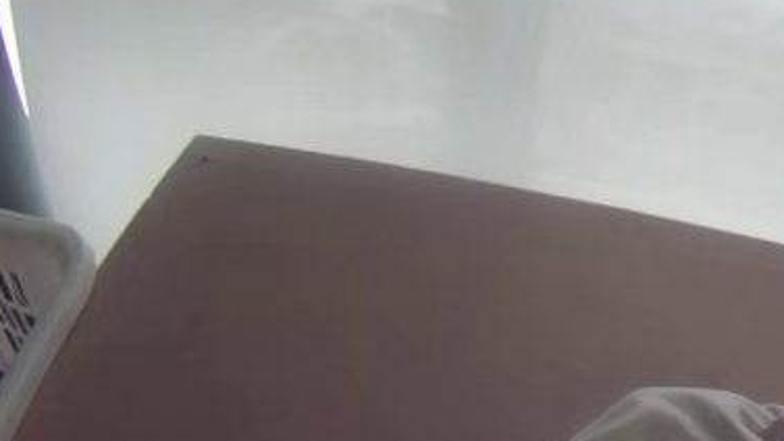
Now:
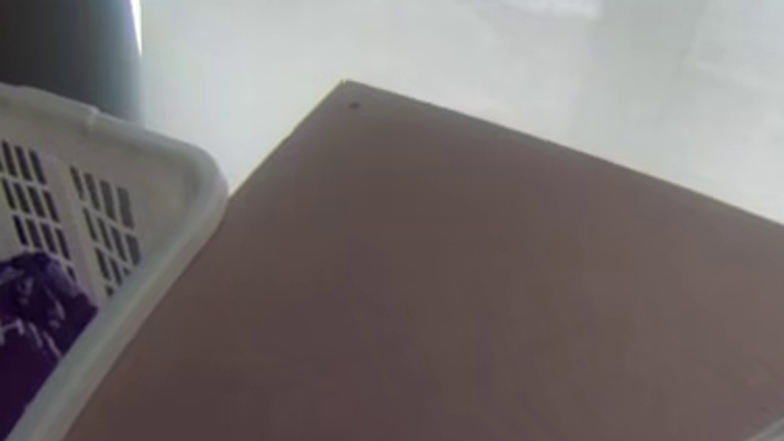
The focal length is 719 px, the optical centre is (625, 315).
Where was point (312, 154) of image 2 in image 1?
[170, 214]
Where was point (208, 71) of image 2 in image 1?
[95, 140]
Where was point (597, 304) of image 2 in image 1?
[432, 319]
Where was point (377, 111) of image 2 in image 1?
[227, 161]
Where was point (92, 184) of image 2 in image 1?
out of view
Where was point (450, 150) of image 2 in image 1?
[293, 190]
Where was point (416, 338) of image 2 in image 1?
[264, 376]
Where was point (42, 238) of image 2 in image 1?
out of view
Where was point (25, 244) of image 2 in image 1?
out of view
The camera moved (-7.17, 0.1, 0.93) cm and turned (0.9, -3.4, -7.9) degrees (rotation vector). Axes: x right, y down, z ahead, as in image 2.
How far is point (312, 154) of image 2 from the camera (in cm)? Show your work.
Match in image 1: (170, 214)
Lens distortion: too large to triangulate
Estimated depth ≈ 42.4 cm
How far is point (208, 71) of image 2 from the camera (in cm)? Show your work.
Match in image 1: (95, 140)
Lens distortion: too large to triangulate
Estimated depth ≈ 65.0 cm
